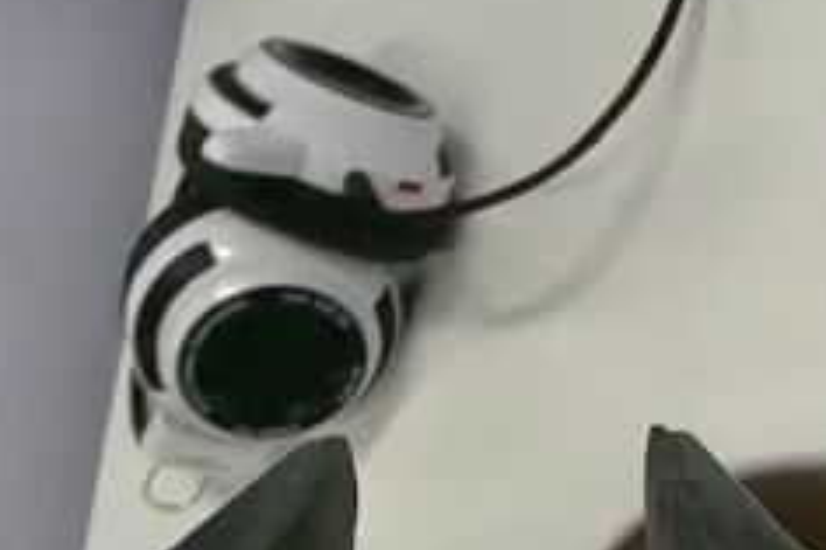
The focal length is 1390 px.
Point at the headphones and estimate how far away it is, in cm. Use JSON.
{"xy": [278, 267], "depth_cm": 46.4}
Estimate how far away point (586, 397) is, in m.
0.434
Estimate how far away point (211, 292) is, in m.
0.461
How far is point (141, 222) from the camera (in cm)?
80.4
